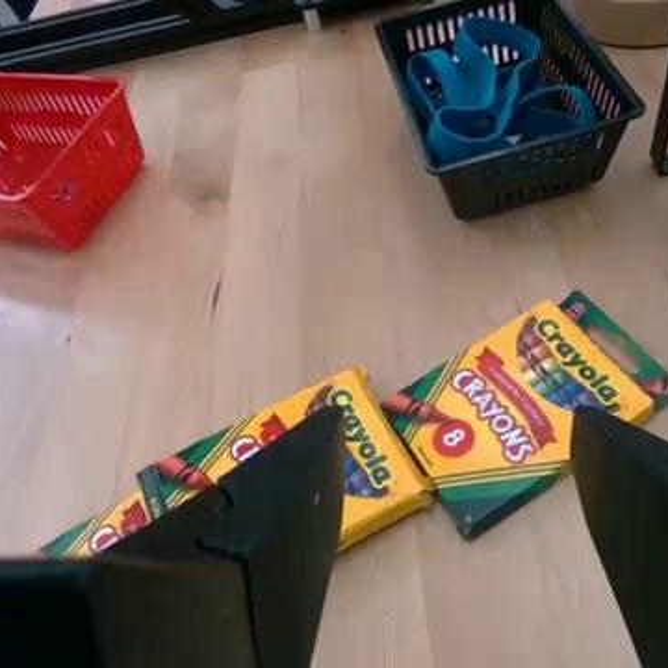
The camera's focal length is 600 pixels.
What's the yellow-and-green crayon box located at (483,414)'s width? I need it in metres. 0.095 m.
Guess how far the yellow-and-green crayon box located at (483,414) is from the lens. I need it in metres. 0.263 m.
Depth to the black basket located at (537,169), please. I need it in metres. 0.315 m.
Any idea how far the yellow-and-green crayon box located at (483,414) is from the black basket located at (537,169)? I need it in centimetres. 13.6 cm.
